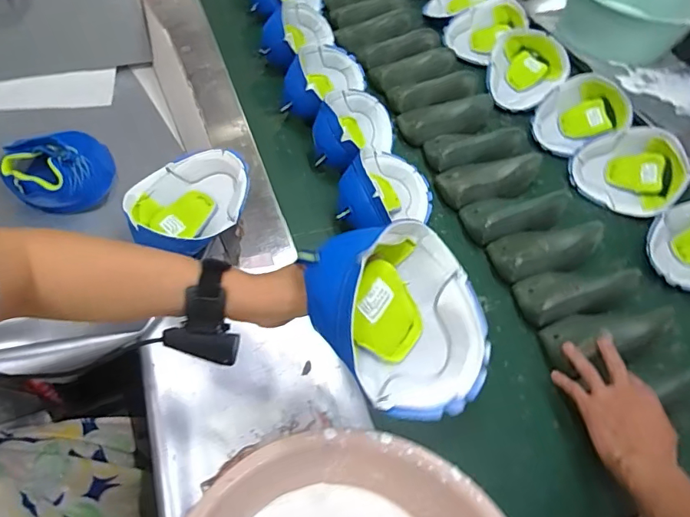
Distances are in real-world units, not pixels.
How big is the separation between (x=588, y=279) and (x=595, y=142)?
1.060ft

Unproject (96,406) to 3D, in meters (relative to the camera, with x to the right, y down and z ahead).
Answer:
(-0.316, 0.189, 0.577)

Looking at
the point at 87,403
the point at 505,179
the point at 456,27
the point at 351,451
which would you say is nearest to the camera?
the point at 351,451

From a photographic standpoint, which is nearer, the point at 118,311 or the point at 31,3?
the point at 118,311

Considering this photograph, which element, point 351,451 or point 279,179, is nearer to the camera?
point 351,451

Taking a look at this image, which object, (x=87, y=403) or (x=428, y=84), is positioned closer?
(x=87, y=403)

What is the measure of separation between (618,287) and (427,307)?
0.415 metres

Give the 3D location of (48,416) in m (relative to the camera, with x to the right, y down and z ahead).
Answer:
(-0.344, 0.184, 0.522)

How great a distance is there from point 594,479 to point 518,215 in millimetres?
385

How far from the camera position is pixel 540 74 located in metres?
1.055

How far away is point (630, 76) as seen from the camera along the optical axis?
44.37 inches

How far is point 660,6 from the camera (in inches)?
45.45

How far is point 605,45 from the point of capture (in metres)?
1.219

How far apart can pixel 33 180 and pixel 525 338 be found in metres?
0.729

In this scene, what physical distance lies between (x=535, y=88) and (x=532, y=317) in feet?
1.844

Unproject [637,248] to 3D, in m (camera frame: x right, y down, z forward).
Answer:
(0.487, -0.016, 0.852)

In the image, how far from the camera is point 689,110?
1.084m

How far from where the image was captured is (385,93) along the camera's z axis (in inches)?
38.38

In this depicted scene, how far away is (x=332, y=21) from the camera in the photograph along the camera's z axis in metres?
1.116

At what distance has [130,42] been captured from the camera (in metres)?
0.851

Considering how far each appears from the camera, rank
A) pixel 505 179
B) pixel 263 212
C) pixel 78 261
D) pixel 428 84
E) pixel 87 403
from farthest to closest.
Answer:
pixel 428 84
pixel 505 179
pixel 263 212
pixel 87 403
pixel 78 261

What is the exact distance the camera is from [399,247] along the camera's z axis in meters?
0.440

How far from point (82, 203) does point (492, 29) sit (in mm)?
976
